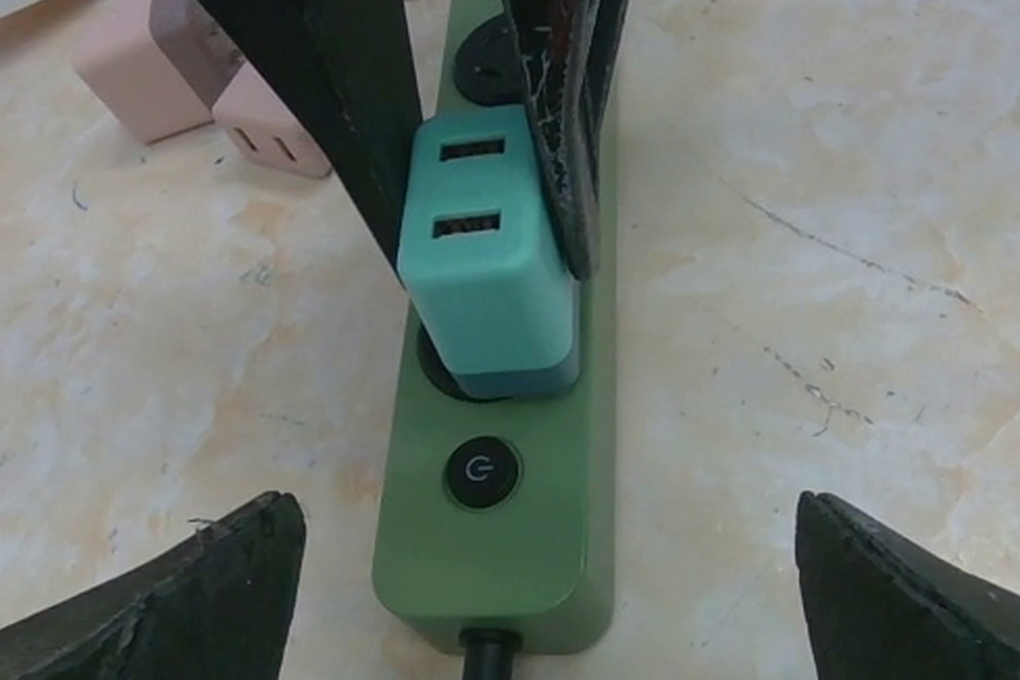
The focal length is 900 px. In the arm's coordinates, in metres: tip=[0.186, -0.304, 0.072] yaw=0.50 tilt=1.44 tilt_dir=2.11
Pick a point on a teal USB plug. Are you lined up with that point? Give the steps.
Teal USB plug: at (490, 285)
Where the gripper would land if it went straight down: (598, 588)
Offset right in the picture ≈ -0.004 m
Offset up in the picture ≈ 0.037 m
Picture right, in the arm's axes = (cos(yaw), sin(yaw)) = (cos(0.50), sin(0.50)) = (0.878, 0.479)
Picture up, in the arm's axes = (-sin(yaw), cos(yaw)) = (-0.479, 0.878)
Move = offset right × picture right + offset up × picture up = -0.004 × (0.878, 0.479) + 0.037 × (-0.479, 0.878) = (-0.021, 0.031) m
Target = tip + move = (0.186, -0.304) + (-0.021, 0.031) = (0.165, -0.273) m
Distance to move = √((-0.021)² + 0.031²) = 0.037 m
Lined up (within 0.02 m)? 0.037 ≥ 0.02, so no
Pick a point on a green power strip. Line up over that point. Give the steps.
Green power strip: at (502, 566)
Where the gripper would land if it went straight down: (598, 588)
Offset right in the picture ≈ -0.017 m
Offset up in the picture ≈ 0.004 m
Picture right, in the arm's axes = (cos(yaw), sin(yaw)) = (cos(0.50), sin(0.50)) = (0.878, 0.479)
Picture up, in the arm's axes = (-sin(yaw), cos(yaw)) = (-0.479, 0.878)
Move = offset right × picture right + offset up × picture up = -0.017 × (0.878, 0.479) + 0.004 × (-0.479, 0.878) = (-0.017, -0.005) m
Target = tip + move = (0.186, -0.304) + (-0.017, -0.005) = (0.169, -0.309) m
Distance to move = √((-0.017)² + (-0.005)²) = 0.018 m
Lined up before the move (within 0.02 m)? 0.018 < 0.02, so yes
